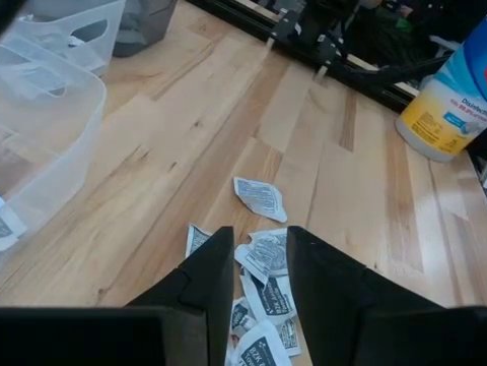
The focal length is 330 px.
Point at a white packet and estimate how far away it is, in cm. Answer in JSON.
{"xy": [261, 196], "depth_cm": 31.2}
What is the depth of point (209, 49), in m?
0.494
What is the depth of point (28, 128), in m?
0.271
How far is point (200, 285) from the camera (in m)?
0.067
